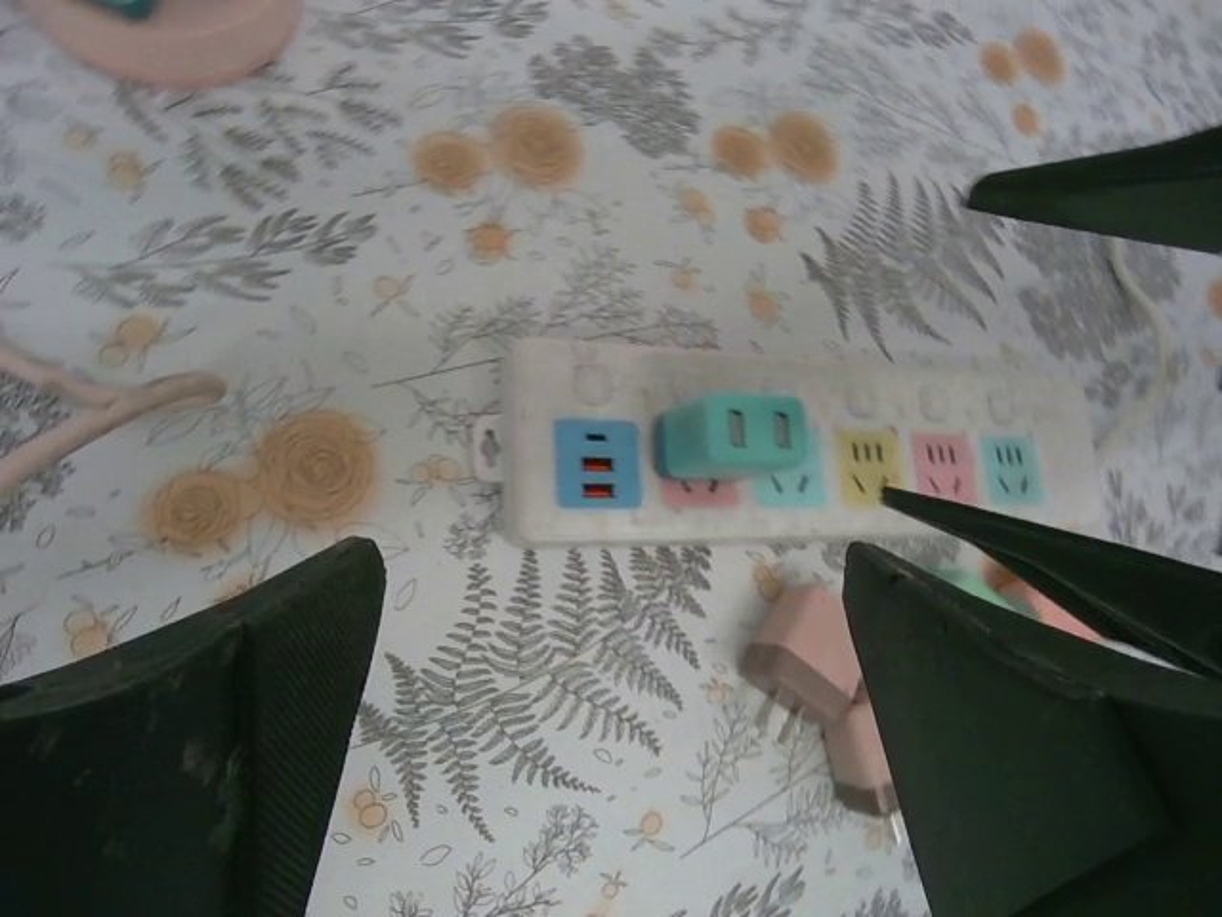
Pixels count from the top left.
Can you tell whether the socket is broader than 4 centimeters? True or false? True
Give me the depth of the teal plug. Maybe 25.2 centimeters.
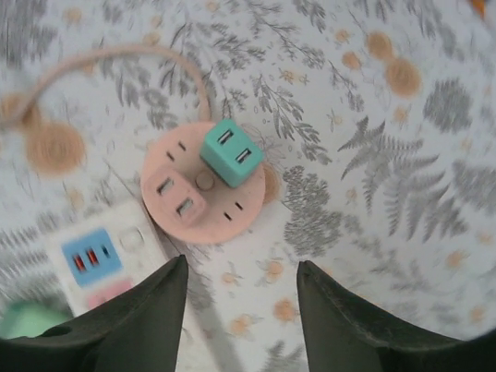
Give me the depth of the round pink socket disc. Maybe 29.2 centimeters.
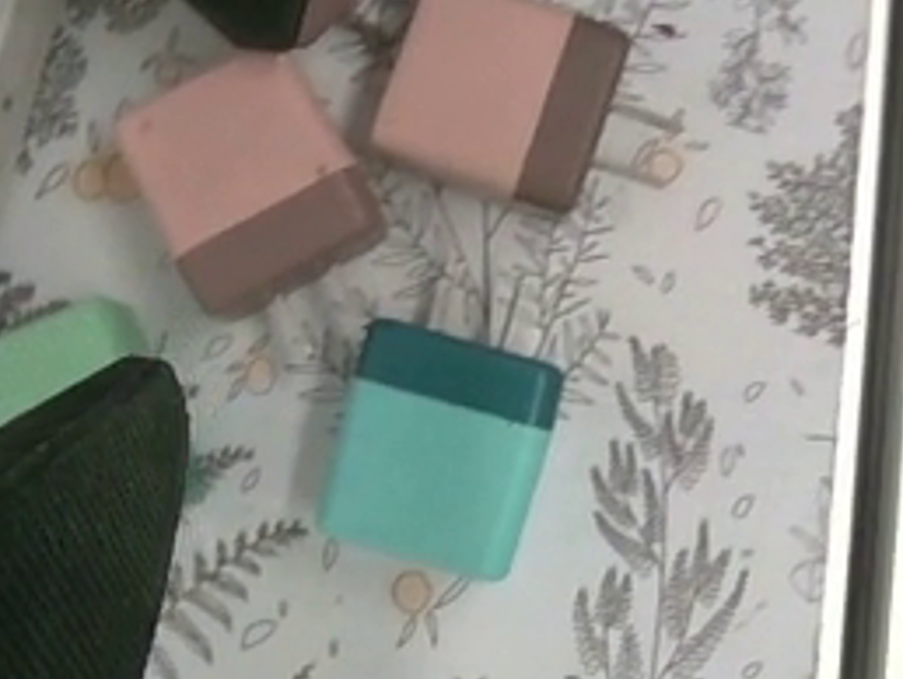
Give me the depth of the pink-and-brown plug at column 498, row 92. Maybe 27.8 centimeters.
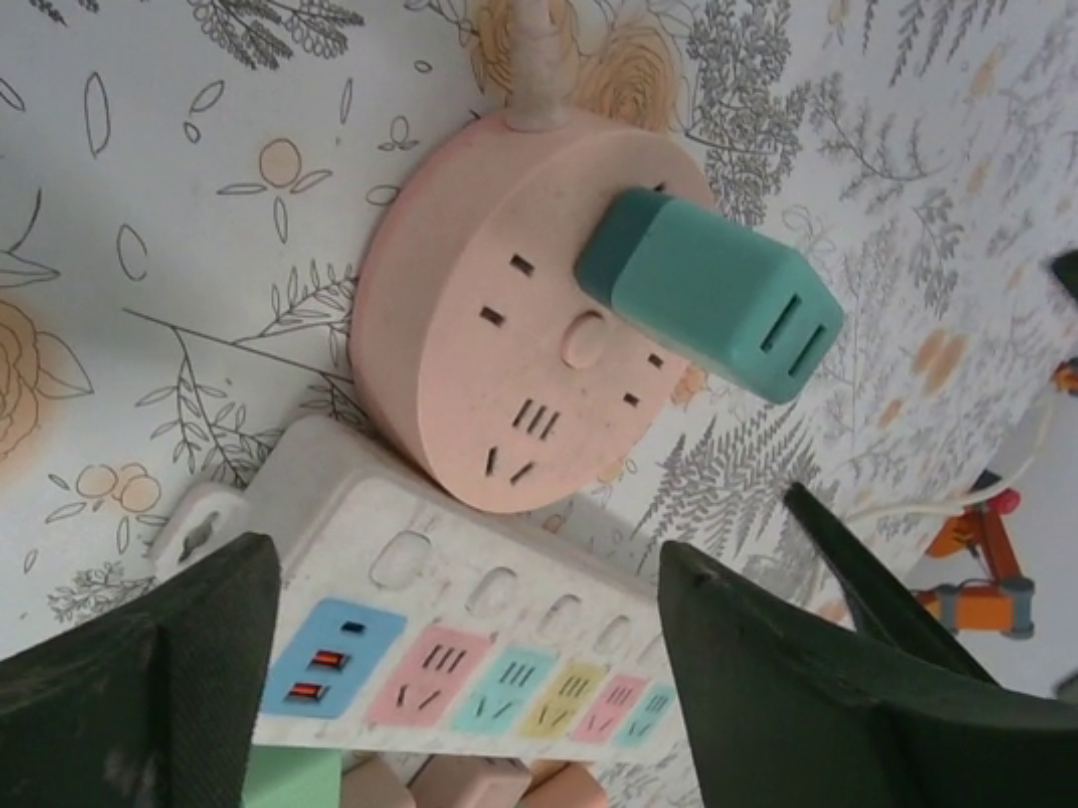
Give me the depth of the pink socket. Maybe 18.3 centimeters.
